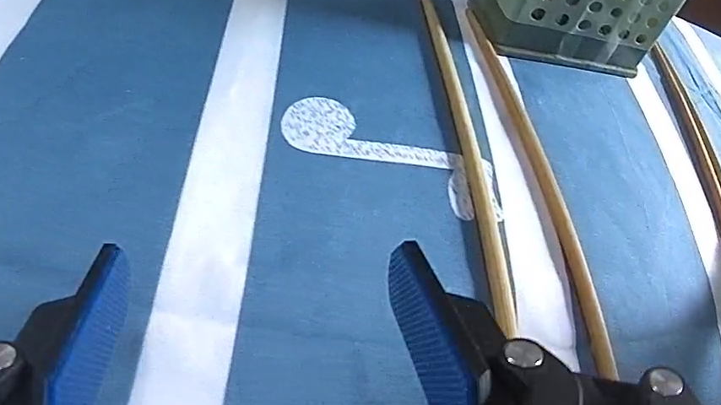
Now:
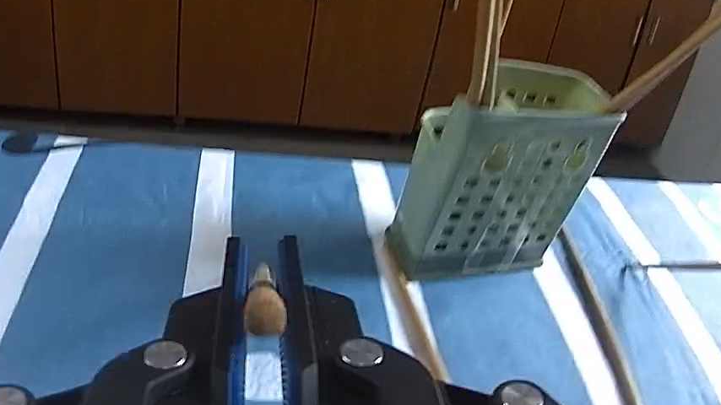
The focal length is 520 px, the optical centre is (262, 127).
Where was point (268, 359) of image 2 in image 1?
[330, 105]
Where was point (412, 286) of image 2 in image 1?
[501, 58]
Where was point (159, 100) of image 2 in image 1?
out of view
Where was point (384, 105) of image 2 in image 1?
out of view
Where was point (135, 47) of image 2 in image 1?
out of view
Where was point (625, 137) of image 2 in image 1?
hidden
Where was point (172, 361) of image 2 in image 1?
on the gripper
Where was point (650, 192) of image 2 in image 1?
out of view
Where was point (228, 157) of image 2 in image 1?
out of view
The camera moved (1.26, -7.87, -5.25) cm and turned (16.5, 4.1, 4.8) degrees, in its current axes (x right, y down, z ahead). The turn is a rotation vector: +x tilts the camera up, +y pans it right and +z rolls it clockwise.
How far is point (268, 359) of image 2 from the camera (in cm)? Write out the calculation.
In image 1: (330, 105)
Lens distortion: too large to triangulate
Estimated depth ~ 27.9 cm
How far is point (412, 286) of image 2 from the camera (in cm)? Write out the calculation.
In image 1: (501, 58)
Lens distortion: too large to triangulate
Estimated depth ~ 33.7 cm
